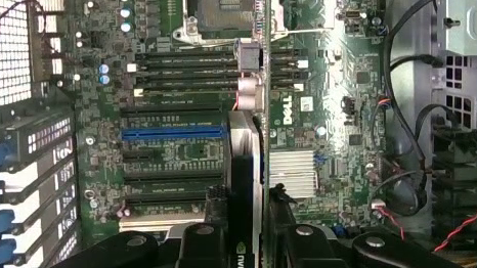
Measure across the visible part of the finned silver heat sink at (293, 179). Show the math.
Actual size ~ 4.4 cm
Opposite edges: (293, 150), (293, 197)
Size in pixels = 197 - 150 = 47 px
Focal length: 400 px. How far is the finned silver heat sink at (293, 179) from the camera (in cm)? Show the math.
Depth = focal length * actual size / size in pixels = 400 * 4.4 / 47 = 37.4 cm
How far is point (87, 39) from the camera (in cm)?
35.5
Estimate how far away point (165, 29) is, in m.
0.36
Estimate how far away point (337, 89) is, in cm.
37.1
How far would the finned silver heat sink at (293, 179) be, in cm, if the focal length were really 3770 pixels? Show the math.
Depth = focal length * actual size / size in pixels = 3770 * 4.4 / 47 = 352.9 cm
